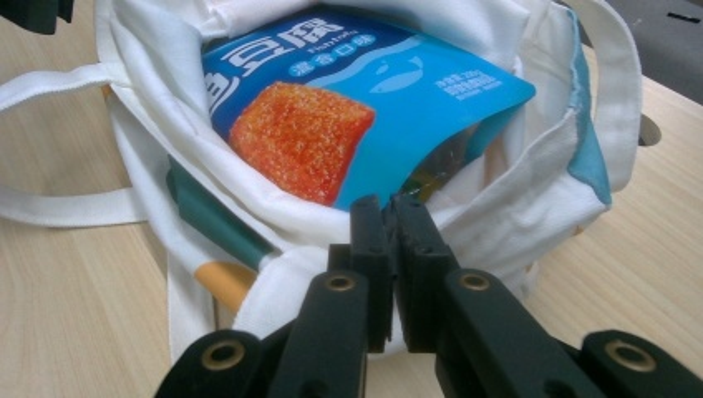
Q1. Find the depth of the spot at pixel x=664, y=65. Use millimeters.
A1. roughly 1583 millimeters

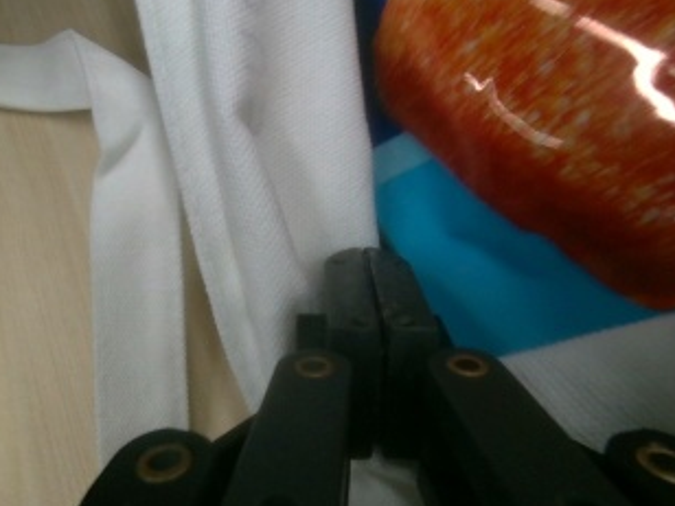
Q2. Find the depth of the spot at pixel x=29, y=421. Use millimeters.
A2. roughly 138 millimeters

